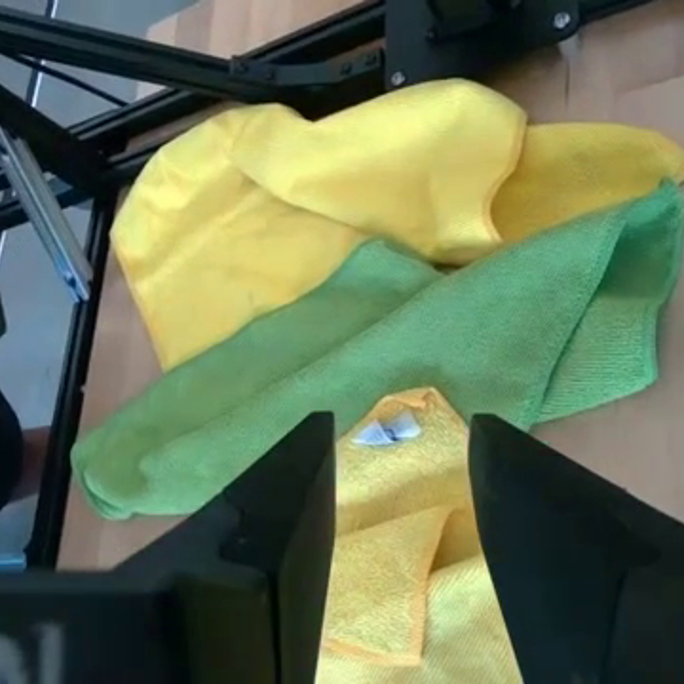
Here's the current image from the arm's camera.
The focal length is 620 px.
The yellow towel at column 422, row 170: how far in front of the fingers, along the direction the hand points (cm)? About 30.1 cm
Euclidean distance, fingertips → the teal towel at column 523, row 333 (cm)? About 22.2 cm
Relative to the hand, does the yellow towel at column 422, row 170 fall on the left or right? Right
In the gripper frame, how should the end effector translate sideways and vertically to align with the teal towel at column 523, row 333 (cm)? 7.4 cm right, 5.2 cm down
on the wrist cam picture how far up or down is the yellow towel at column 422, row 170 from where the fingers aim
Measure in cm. 2.1 cm up
